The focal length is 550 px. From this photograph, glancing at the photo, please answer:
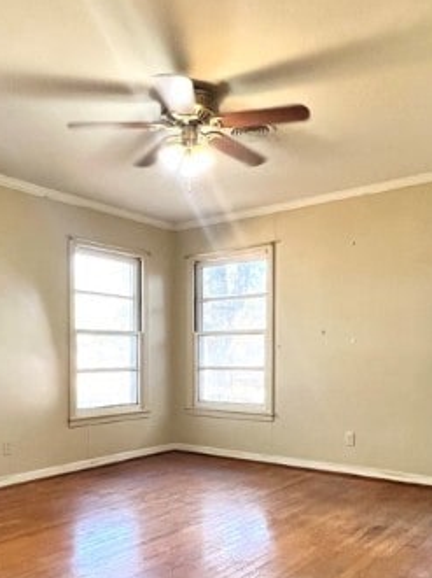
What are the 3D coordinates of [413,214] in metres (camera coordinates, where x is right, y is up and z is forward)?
(1.71, 0.60, 5.14)

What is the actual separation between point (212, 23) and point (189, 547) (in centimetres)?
283

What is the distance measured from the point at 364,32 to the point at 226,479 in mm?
3693

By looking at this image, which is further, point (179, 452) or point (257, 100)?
point (179, 452)

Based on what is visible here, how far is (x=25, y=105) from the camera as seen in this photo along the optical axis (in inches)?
140

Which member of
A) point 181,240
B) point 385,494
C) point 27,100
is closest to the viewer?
point 27,100

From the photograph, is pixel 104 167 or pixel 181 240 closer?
pixel 104 167

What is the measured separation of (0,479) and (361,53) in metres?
4.17

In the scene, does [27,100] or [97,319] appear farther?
[97,319]

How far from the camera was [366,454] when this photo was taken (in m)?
5.13

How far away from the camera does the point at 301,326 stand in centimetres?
564

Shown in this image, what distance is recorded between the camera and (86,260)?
567 centimetres

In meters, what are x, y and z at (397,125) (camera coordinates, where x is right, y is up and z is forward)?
(1.21, 1.07, 4.05)

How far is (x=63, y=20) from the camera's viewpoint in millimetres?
2680

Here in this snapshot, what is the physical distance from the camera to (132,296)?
6158 millimetres

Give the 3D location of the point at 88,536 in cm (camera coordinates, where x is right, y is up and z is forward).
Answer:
(-83, -162, 336)

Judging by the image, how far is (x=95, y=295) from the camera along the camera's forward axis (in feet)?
18.7

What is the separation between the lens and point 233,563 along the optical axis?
2.97 m

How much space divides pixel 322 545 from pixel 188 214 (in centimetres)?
393

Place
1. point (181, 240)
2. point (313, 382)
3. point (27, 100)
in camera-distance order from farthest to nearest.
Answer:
point (181, 240) → point (313, 382) → point (27, 100)

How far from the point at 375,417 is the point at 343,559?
2.23 meters

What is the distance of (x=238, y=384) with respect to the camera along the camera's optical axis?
6.06 metres

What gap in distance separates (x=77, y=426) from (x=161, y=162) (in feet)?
8.89
